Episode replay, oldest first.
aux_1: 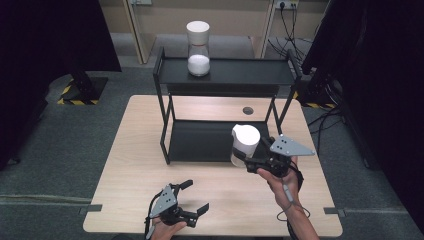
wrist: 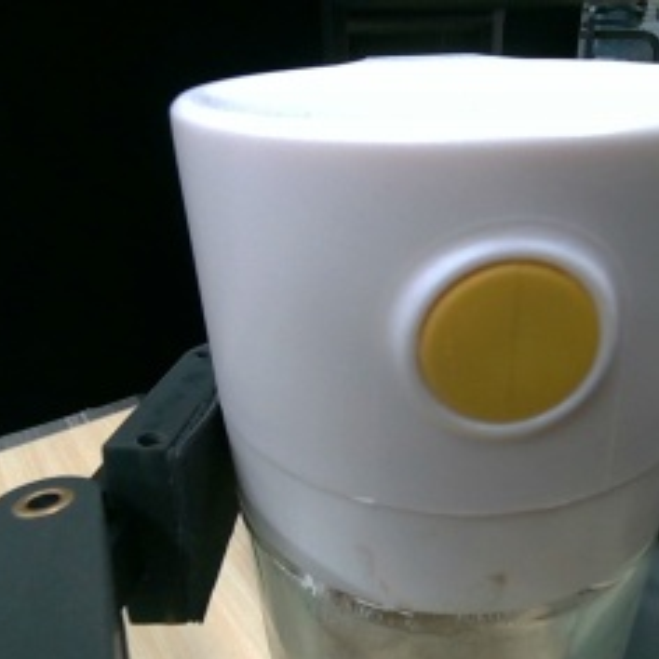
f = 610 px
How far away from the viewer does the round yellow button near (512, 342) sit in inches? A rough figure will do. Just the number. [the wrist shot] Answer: 2
